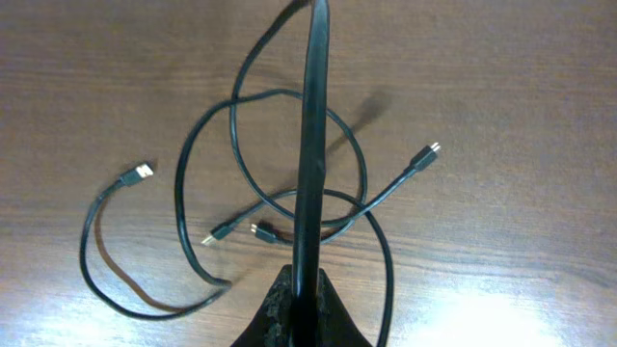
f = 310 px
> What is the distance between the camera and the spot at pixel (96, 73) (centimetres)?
34.5 centimetres.
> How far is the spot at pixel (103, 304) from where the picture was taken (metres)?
0.346 metres.
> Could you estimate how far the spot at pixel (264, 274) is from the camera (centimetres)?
32.5 centimetres.
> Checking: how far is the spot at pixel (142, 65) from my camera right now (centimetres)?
33.8 centimetres.
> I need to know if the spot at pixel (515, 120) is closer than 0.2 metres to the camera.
Nope.
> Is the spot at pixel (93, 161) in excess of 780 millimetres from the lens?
Nope.
